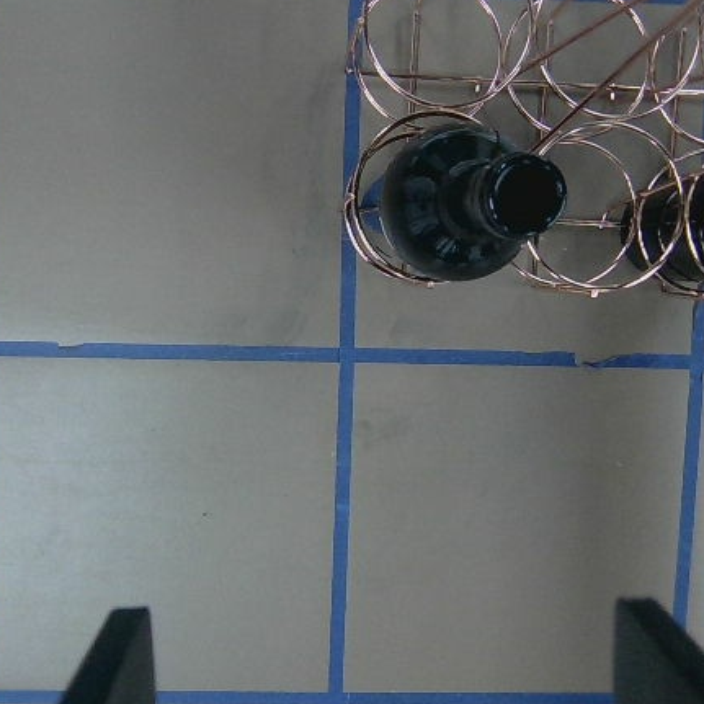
Own-frame vertical TCP shift toward the bottle seen at (466,196): Up
fingertip advance needed to reach the bottle seen at (466,196): 12 centimetres
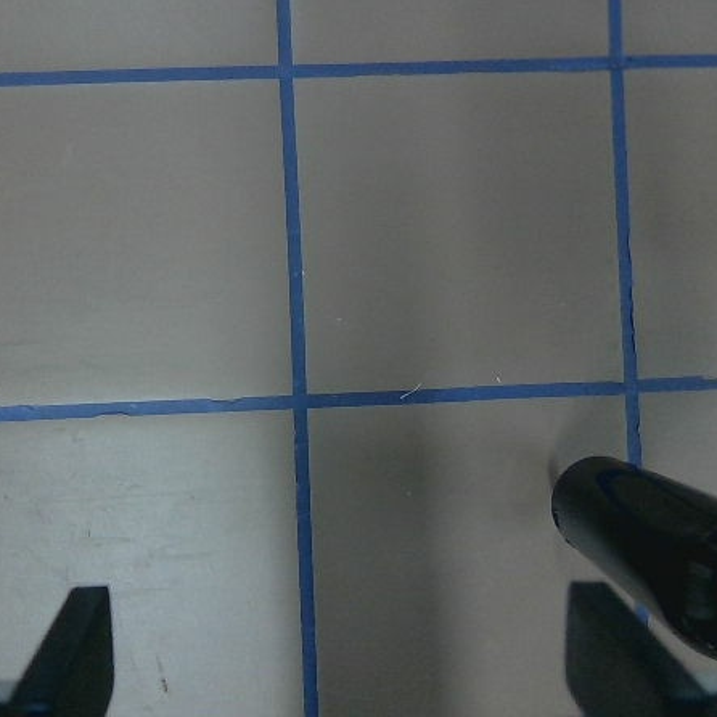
fingertip advance needed to reach the bottle seen at (692,555): 19 centimetres
